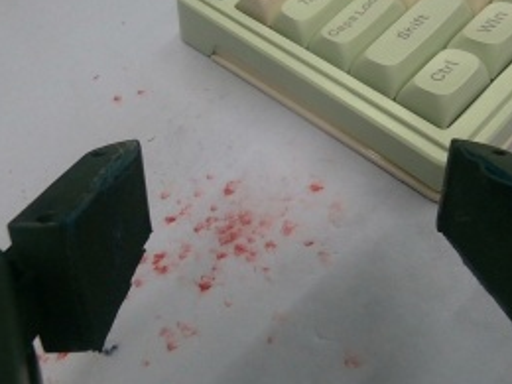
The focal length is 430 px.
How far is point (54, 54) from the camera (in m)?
0.233
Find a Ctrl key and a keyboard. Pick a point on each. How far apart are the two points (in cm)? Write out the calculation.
Ctrl key: at (449, 81), depth ~ 12.2 cm
Keyboard: at (418, 52), depth ~ 13.0 cm
Difference in the image plane ~ 1.3 cm
Depth difference = 13.0 - 12.2 = 0.8 cm
Total distance = sqrt(difference in the image plane**2 + depth difference**2) = sqrt(1.3**2 + 0.8**2) = 1.5 cm
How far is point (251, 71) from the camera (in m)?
0.175
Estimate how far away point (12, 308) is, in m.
0.062
